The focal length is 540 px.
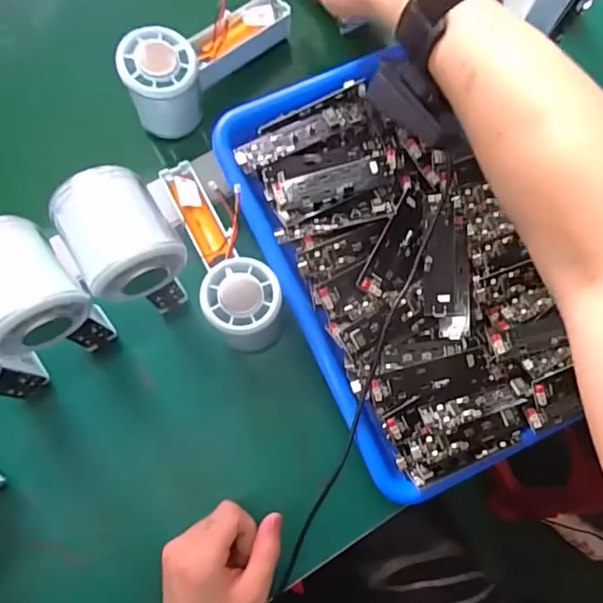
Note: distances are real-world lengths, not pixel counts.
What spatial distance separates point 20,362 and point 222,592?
0.224m

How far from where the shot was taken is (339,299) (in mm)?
409

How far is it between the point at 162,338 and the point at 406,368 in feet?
0.659

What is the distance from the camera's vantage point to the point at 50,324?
322mm

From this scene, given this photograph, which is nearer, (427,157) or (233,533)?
(233,533)

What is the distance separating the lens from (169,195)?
44.5 centimetres

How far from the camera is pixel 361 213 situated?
427 millimetres

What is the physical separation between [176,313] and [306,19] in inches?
12.47

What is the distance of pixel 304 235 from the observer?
1.380 feet

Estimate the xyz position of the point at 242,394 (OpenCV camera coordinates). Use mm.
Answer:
(-48, 80, 445)

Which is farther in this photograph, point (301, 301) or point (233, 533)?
point (301, 301)

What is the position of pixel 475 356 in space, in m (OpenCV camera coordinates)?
(0.133, 0.043, 0.398)

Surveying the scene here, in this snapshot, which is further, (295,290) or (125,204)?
(295,290)

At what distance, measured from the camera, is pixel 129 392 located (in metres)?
0.447

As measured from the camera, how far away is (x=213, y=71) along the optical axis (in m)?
0.473

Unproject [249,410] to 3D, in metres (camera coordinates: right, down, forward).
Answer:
(-0.042, 0.093, 0.446)

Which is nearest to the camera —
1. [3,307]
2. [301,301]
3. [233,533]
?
[3,307]

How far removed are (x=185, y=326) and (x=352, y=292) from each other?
144 millimetres

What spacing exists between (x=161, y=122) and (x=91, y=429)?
0.840 feet

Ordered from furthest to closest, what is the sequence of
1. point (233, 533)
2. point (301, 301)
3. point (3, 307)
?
point (301, 301) > point (233, 533) > point (3, 307)

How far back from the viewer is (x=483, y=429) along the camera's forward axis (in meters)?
0.391

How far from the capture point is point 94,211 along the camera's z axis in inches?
12.87

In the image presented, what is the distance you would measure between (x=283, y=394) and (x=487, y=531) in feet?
1.001
